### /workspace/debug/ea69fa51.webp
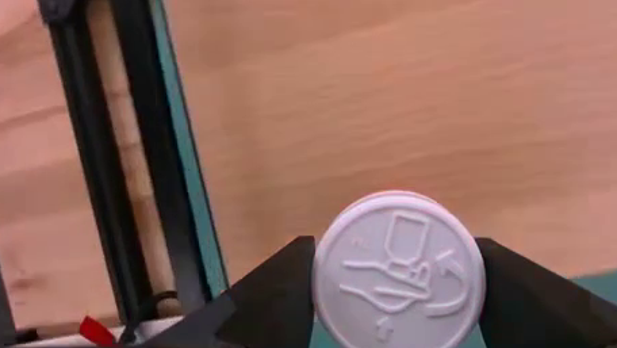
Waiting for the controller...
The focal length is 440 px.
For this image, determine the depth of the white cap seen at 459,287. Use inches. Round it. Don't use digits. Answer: Three inches.
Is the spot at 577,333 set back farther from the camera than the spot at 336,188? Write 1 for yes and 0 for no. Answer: 0
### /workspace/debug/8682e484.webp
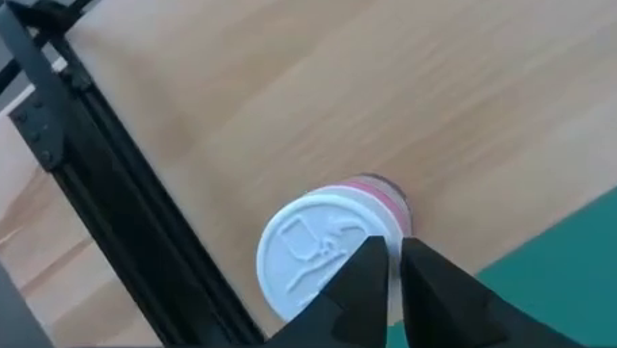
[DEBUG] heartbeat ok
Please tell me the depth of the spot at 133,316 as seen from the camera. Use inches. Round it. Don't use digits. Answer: Sixteen inches.
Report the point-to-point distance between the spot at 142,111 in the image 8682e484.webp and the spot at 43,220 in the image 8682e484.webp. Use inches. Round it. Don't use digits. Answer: Ten inches.
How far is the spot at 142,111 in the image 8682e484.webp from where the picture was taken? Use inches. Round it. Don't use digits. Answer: Nine inches.
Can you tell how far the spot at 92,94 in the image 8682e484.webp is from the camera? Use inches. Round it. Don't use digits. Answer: Nine inches.
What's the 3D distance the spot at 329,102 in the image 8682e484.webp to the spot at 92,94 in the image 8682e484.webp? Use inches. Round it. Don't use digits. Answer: Five inches.
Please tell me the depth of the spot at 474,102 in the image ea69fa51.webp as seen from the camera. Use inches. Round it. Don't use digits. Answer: Seven inches.
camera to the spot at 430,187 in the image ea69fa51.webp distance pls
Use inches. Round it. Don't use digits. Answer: Eight inches.
